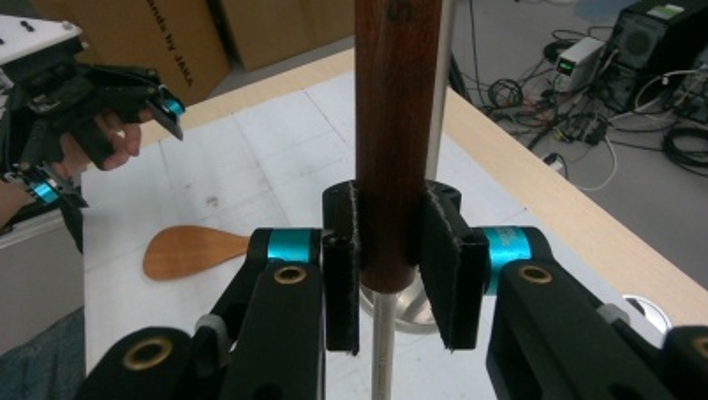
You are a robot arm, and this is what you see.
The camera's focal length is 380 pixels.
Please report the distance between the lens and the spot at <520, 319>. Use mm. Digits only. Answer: 60
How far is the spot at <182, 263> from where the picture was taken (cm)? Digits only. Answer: 44.2
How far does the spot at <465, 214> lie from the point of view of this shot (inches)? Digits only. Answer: 18.1
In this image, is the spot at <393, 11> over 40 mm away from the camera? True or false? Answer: true
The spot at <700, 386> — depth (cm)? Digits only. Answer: 5.0
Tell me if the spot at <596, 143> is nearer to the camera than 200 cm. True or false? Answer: true
